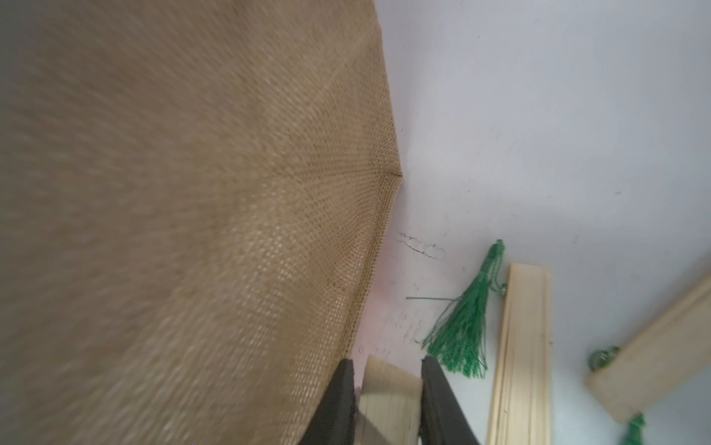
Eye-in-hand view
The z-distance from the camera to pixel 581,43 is 21.5 centimeters.
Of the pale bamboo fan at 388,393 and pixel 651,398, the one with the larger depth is pixel 651,398.
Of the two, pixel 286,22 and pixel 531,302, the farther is pixel 531,302.
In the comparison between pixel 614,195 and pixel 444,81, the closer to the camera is pixel 614,195.
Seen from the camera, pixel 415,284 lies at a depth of 19.0 centimeters.
